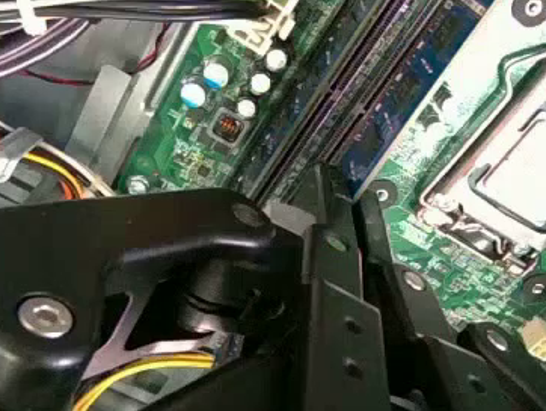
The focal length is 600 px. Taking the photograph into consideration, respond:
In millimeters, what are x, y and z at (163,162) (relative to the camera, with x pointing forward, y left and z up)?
(230, 41, 16)

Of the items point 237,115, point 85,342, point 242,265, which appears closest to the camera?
point 85,342

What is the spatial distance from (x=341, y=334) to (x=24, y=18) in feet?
0.417

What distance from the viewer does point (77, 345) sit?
7.4 cm

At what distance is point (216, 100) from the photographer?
216mm

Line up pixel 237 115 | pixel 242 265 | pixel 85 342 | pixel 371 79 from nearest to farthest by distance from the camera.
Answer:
1. pixel 85 342
2. pixel 242 265
3. pixel 371 79
4. pixel 237 115

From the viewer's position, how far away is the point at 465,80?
20.3cm

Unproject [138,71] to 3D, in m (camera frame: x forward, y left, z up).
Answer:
(0.217, 0.048, 0.047)

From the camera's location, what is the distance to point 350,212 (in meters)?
0.146

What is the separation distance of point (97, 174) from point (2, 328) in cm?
16.6

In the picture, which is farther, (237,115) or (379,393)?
(237,115)

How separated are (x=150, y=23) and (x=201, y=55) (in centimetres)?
2.2

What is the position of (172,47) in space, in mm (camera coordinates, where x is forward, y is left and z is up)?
(208, 34, 53)

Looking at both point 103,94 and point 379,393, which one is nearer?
point 379,393

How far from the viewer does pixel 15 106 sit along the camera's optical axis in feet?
0.751

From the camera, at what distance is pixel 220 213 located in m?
0.115

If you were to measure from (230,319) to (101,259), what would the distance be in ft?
0.109

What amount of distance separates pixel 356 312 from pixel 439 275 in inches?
6.21

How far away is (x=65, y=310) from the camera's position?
78 mm

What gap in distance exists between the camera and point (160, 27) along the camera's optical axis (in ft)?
0.680

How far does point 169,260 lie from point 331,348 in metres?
0.032

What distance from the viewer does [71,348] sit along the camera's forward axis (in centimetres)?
7.3
